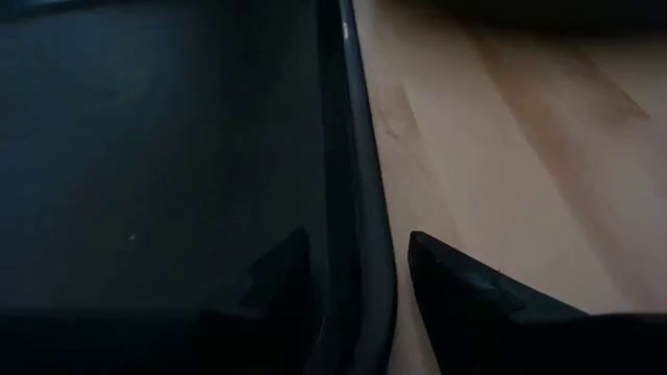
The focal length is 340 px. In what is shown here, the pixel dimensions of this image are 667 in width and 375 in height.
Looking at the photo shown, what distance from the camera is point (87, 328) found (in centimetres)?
3.4

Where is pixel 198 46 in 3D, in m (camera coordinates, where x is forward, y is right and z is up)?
(0.200, -0.082, 0.086)

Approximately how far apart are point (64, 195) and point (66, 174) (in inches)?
0.49

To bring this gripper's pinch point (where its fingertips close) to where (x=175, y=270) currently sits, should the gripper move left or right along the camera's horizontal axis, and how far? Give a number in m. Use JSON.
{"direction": "left", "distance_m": 0.068}

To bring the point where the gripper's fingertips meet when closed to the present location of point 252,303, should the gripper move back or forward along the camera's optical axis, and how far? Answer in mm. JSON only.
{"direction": "back", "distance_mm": 49}

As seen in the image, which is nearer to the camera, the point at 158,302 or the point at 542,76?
the point at 158,302

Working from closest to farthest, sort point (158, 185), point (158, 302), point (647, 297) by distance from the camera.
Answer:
point (647, 297) < point (158, 302) < point (158, 185)

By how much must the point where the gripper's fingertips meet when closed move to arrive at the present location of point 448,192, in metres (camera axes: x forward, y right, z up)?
(0.010, 0.030, 0.019)

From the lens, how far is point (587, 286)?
9.6cm

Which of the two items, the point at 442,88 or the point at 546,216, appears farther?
the point at 442,88

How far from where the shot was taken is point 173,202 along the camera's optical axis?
138mm

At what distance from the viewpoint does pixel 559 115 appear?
0.446 ft

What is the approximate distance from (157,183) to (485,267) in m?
0.131

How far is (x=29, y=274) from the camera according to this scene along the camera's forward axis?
5.03 inches

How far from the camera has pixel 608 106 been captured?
13.6 cm

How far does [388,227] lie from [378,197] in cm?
1.2

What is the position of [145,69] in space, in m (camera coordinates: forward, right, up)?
(0.193, -0.110, 0.070)

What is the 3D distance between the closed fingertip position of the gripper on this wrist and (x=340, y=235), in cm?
1.3

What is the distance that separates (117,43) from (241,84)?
0.104 m

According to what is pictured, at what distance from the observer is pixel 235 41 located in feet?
0.650

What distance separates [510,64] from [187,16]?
0.652 feet

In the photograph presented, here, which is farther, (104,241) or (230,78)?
(230,78)

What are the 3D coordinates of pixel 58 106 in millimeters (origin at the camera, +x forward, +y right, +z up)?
(182, -151, 46)

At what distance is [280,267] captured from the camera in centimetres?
7.7

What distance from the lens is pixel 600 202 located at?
112 mm

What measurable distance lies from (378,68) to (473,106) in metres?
0.050

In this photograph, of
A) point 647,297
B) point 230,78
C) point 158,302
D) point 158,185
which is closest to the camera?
point 647,297
